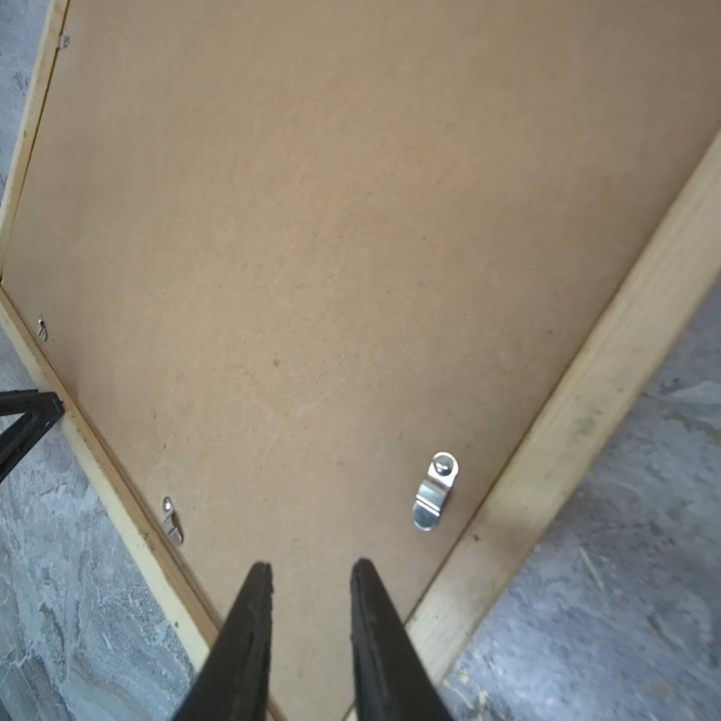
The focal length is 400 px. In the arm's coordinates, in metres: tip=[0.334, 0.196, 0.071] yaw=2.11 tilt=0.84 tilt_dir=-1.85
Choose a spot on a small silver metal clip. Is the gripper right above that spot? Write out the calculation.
Small silver metal clip: pixel (435, 486)
Where the gripper would land: (394, 530)
Offset right in the image ≈ 0.015 m
Offset up in the image ≈ 0.015 m
Image right, in the arm's axes = (cos(yaw), sin(yaw)) = (cos(2.11), sin(2.11)) = (-0.513, 0.858)
Image up, in the arm's axes = (-sin(yaw), cos(yaw)) = (-0.858, -0.513)
Move = offset right · image right + offset up · image up = 0.015 · (-0.513, 0.858) + 0.015 · (-0.858, -0.513) = (-0.021, 0.005) m
Goal = tip + move = (0.334, 0.196) + (-0.021, 0.005) = (0.313, 0.201) m
Distance to move = √((-0.021)² + 0.005²) = 0.022 m
Lined up (within 0.02 m)? 0.022 ≥ 0.02, so no
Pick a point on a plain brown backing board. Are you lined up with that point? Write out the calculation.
Plain brown backing board: pixel (491, 139)
Where the gripper would land: (394, 530)
Offset right in the image ≈ 0.037 m
Offset up in the image ≈ 0.113 m
Image right, in the arm's axes = (cos(yaw), sin(yaw)) = (cos(2.11), sin(2.11)) = (-0.513, 0.858)
Image up, in the arm's axes = (-sin(yaw), cos(yaw)) = (-0.858, -0.513)
Move = offset right · image right + offset up · image up = 0.037 · (-0.513, 0.858) + 0.113 · (-0.858, -0.513) = (-0.116, -0.026) m
Goal = tip + move = (0.334, 0.196) + (-0.116, -0.026) = (0.218, 0.170) m
Distance to move = √((-0.116)² + (-0.026)²) = 0.119 m
Lined up (within 0.02 m)? 0.119 ≥ 0.02, so no
